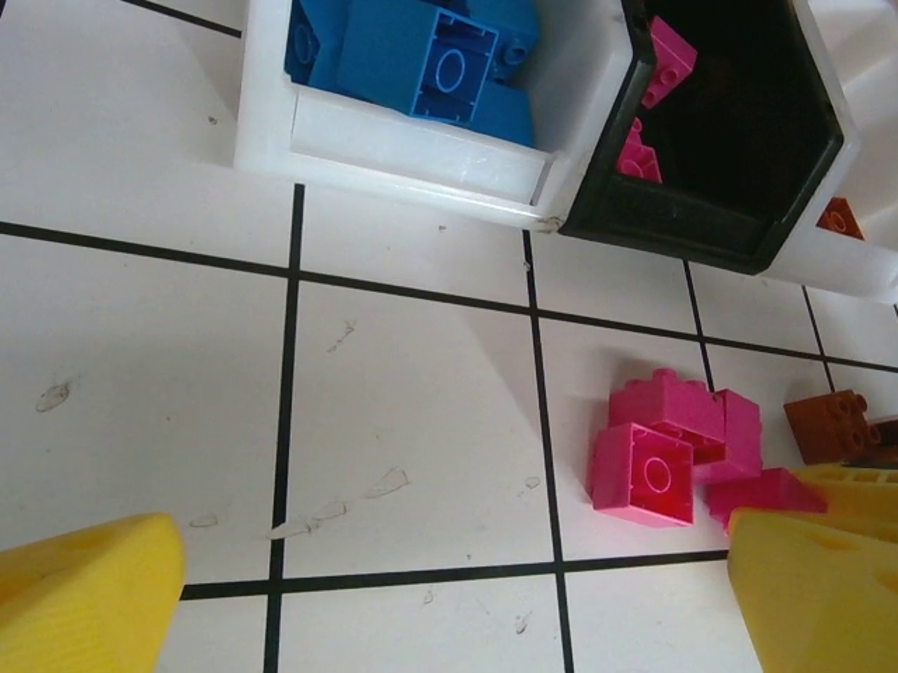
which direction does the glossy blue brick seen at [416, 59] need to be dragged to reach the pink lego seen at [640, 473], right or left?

Right.

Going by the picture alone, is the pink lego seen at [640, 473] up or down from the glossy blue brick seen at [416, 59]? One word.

Down.

